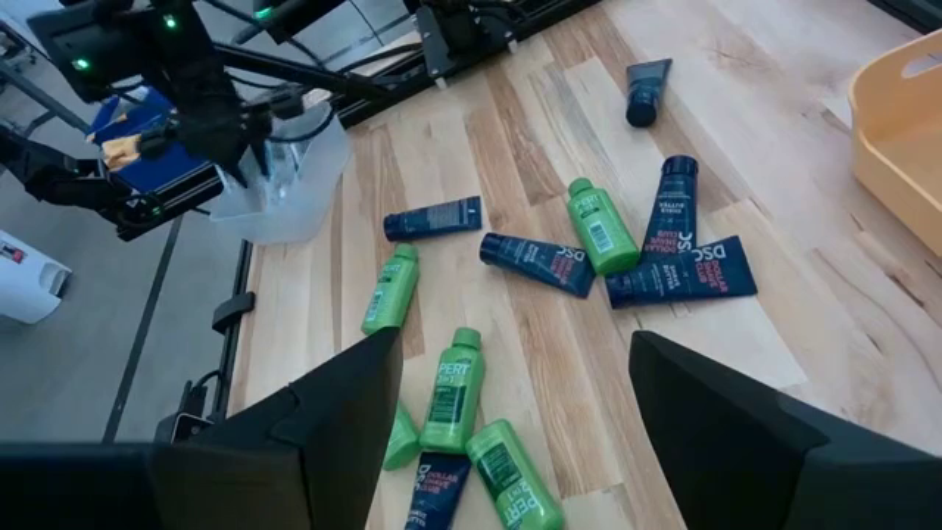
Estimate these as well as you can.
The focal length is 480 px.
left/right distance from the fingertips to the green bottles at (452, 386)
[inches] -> 1.0 in to the left.
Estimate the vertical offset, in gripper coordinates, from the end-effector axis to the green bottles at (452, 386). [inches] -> 6.4 in down.
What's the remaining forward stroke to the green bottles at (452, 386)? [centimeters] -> Approx. 22.3 cm.
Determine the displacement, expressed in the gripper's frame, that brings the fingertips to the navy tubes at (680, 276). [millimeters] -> 144 mm to the right / 75 mm down / 235 mm forward.
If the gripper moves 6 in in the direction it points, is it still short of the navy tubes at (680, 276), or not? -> Yep.
